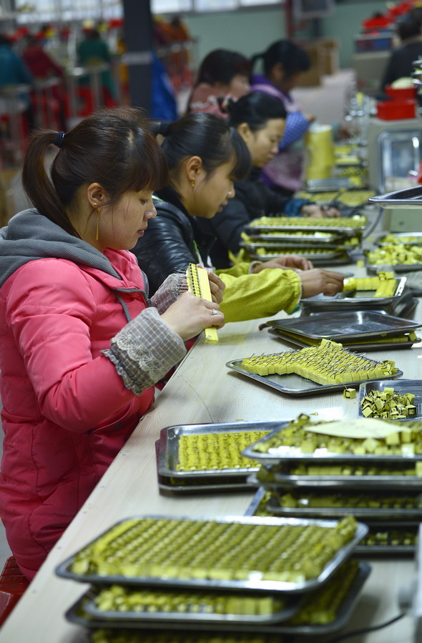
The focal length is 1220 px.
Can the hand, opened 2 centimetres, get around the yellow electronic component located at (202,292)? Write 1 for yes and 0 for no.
0
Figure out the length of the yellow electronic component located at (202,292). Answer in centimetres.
16 centimetres
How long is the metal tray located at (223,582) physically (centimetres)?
40 centimetres
